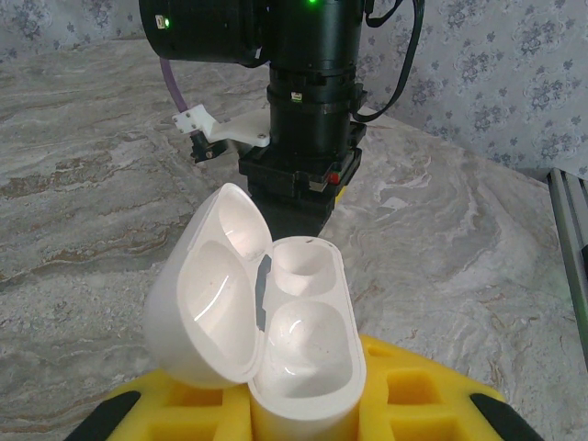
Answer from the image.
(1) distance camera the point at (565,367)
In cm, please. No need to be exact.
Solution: Depth: 30 cm.
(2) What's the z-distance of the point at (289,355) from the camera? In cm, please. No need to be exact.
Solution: Approximately 7 cm.
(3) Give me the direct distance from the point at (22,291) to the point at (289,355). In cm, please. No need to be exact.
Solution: roughly 25 cm
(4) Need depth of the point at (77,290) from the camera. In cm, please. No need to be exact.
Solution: 25 cm from the camera.
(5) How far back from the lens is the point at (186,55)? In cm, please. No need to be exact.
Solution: Looks like 22 cm.
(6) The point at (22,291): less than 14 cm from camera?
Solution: Nope.
